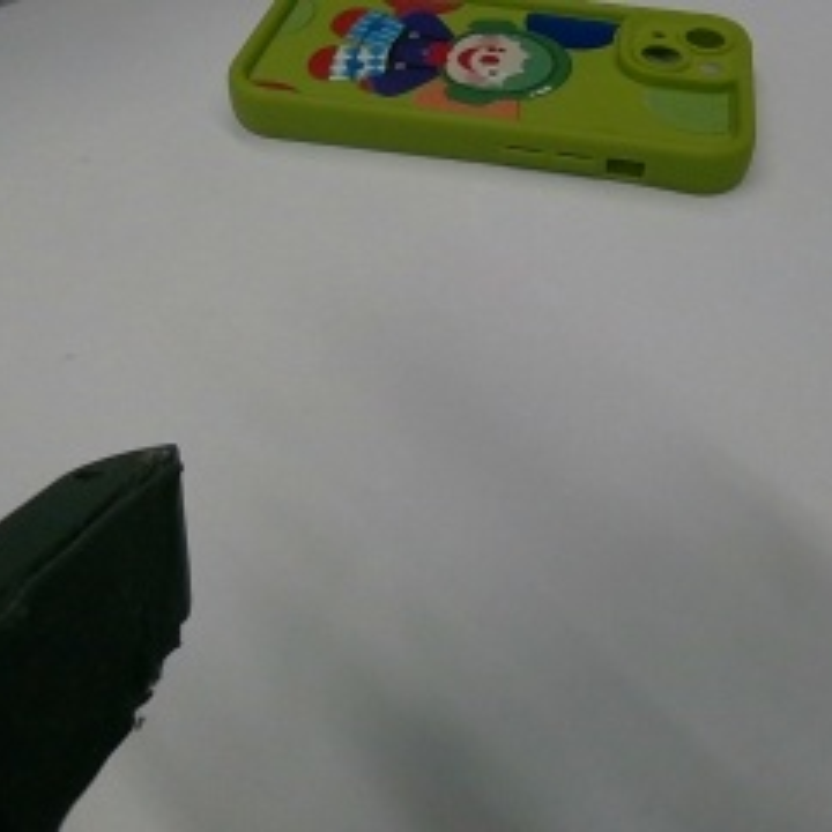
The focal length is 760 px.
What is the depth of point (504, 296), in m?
0.19
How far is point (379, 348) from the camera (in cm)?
17.6
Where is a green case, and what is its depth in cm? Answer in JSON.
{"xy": [552, 84], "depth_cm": 21.9}
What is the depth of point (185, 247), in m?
0.20
